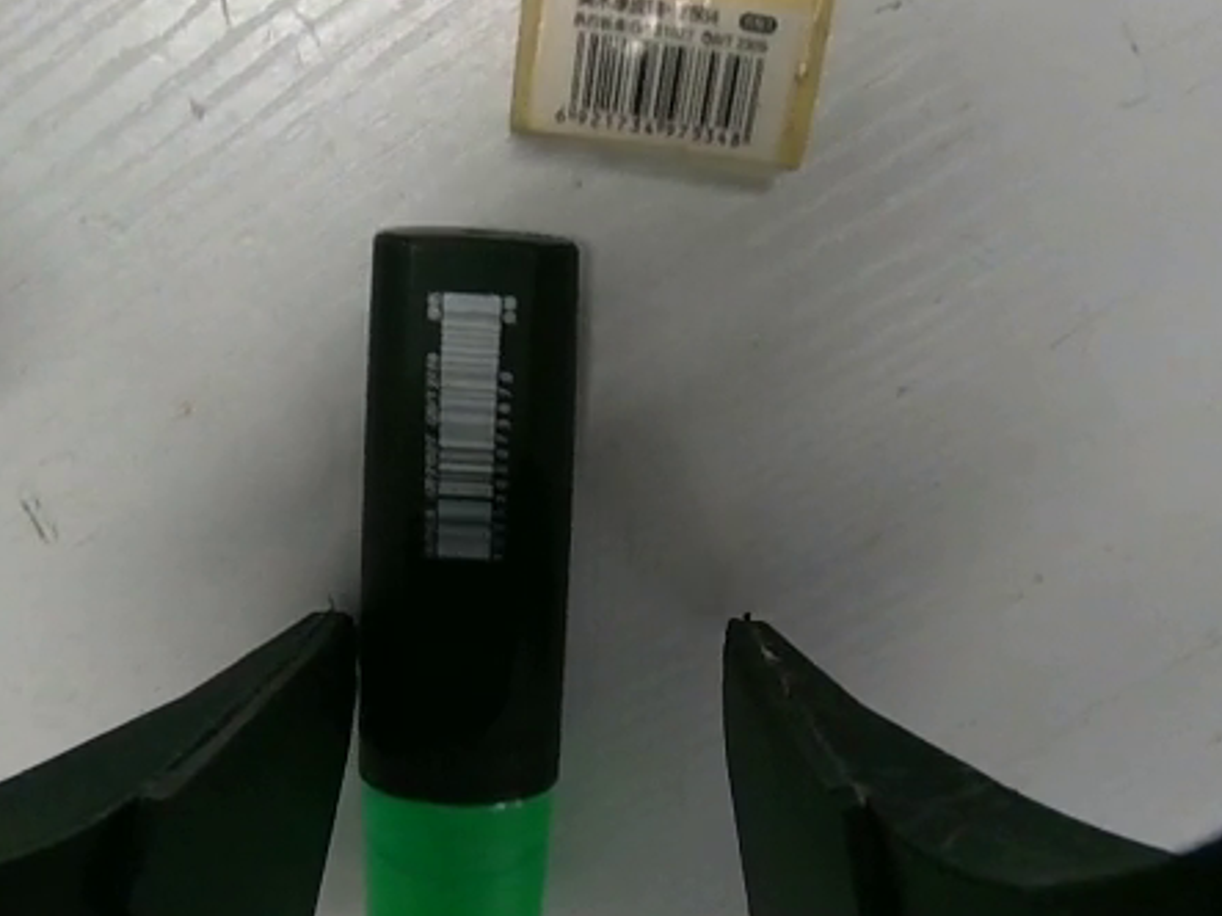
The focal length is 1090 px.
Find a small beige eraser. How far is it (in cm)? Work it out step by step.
Pixel: (663, 40)
Endpoints: (521, 19), (819, 60)
Span in pixels = sqrt((819 - 521)^2 + (60 - 19)^2) = 301 px
Real span: about 3.2 cm
Depth = focal length * real span / span in pixels = 1090 * 3.2 / 301 = 11.6 cm
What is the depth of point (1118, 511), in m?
0.151
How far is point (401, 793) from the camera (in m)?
0.144
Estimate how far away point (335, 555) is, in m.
0.147
